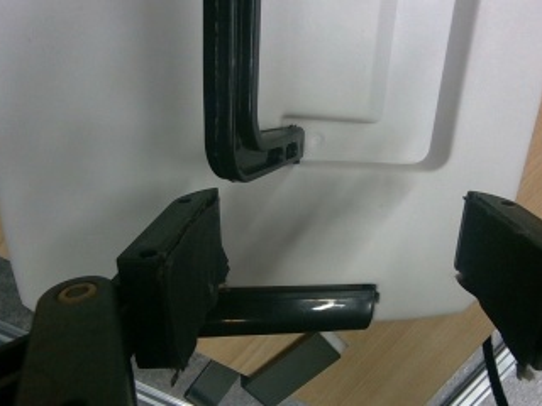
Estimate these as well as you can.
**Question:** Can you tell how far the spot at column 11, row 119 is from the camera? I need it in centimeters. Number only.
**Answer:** 11

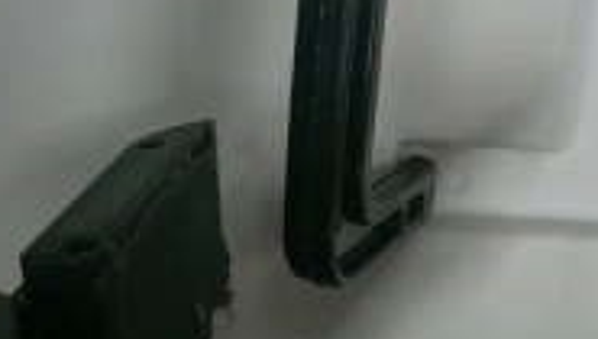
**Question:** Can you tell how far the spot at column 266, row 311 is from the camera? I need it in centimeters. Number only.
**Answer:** 13

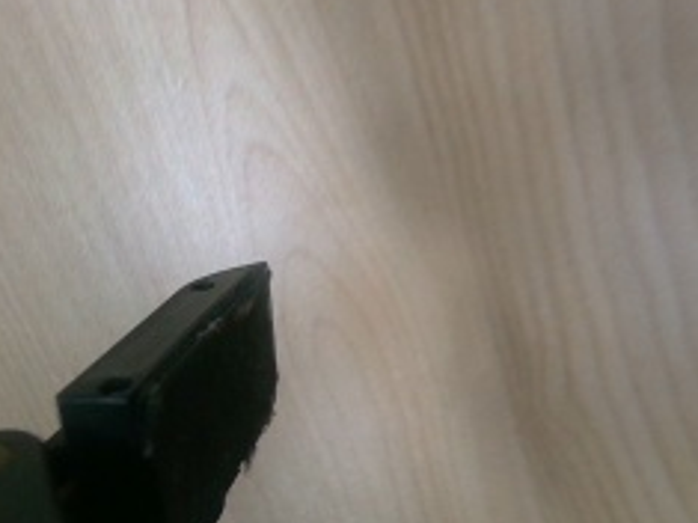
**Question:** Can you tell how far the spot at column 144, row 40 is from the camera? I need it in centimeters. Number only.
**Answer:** 17

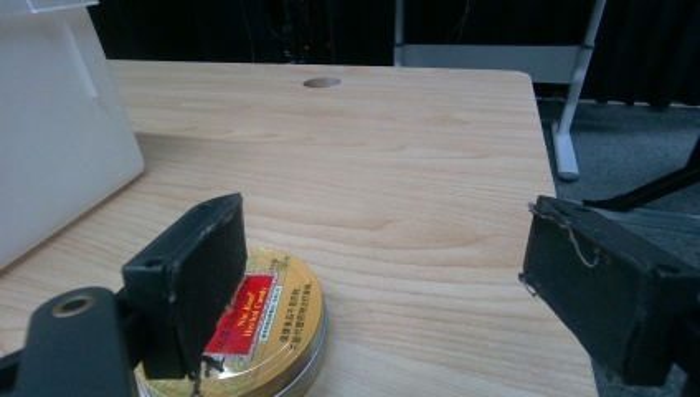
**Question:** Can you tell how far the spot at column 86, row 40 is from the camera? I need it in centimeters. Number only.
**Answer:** 22

